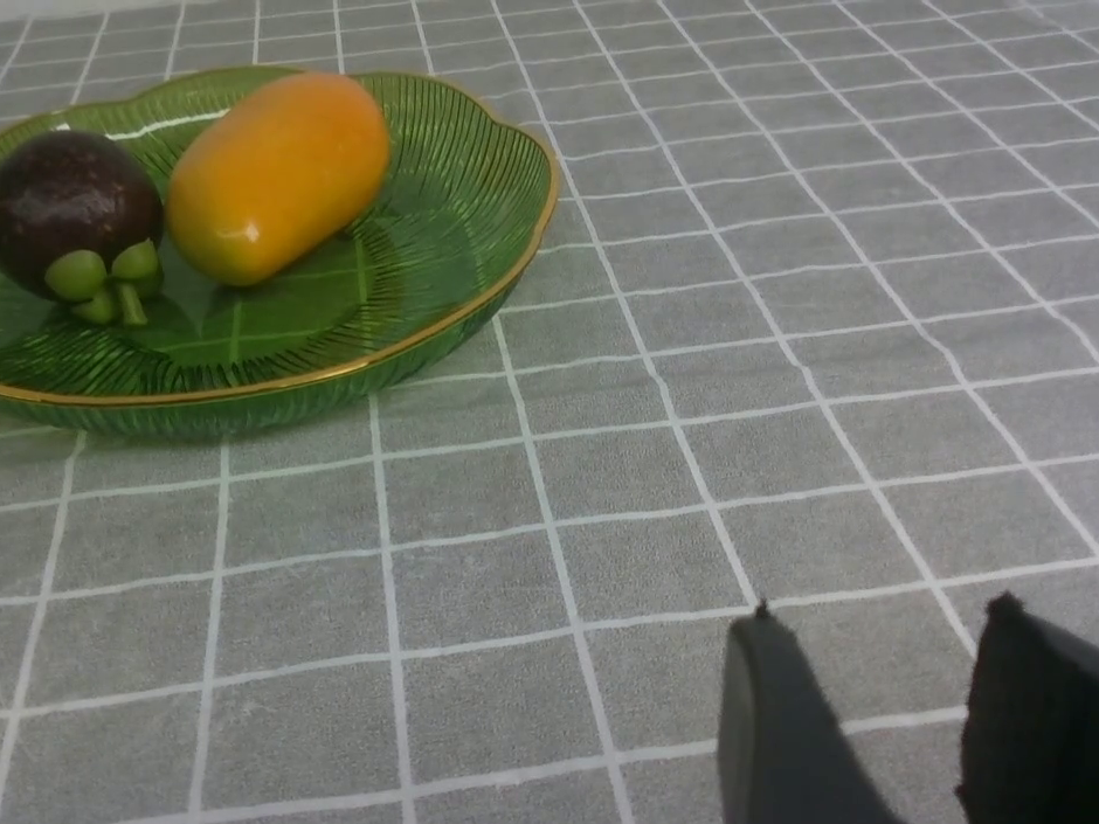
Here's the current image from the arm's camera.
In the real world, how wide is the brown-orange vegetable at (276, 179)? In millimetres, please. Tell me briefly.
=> Approximately 60 mm.
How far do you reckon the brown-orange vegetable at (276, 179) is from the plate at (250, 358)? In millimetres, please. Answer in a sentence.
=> I'd say 66 mm.
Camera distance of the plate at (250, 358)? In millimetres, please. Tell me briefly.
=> Roughly 380 mm from the viewpoint.
